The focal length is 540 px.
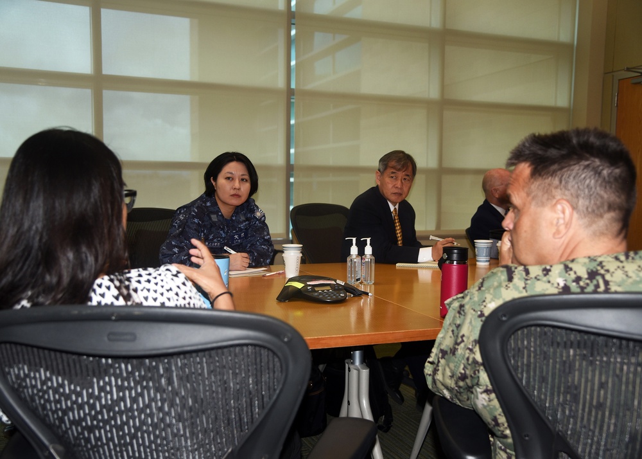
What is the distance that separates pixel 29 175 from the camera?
3.10 feet

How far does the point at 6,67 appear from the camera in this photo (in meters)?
4.39

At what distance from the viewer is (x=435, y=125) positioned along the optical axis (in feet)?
18.8

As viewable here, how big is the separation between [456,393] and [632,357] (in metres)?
0.38

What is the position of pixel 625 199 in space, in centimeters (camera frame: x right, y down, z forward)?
(60, -6, 107)

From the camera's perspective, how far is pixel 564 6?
621 centimetres

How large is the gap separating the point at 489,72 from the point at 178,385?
19.2 ft

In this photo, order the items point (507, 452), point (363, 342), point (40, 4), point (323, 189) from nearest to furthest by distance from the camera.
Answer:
point (507, 452) < point (363, 342) < point (40, 4) < point (323, 189)

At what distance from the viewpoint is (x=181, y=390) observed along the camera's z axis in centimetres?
78

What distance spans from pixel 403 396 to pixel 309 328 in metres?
1.76

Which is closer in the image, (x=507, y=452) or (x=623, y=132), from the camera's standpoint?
(x=507, y=452)

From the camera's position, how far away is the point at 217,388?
30.9 inches

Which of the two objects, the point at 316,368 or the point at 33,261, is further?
the point at 316,368

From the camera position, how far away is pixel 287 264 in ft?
7.91

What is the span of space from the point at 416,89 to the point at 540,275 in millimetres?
4996

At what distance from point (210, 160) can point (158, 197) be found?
0.58 metres

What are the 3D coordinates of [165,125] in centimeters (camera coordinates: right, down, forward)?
(-138, -93, 483)

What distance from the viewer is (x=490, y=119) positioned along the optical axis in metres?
5.96

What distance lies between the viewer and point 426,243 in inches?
223

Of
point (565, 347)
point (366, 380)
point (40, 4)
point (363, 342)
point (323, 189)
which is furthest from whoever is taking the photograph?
point (323, 189)

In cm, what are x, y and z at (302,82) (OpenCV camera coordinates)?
(-18, -141, 522)

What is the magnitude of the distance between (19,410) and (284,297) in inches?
45.5

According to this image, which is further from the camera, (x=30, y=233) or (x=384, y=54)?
(x=384, y=54)
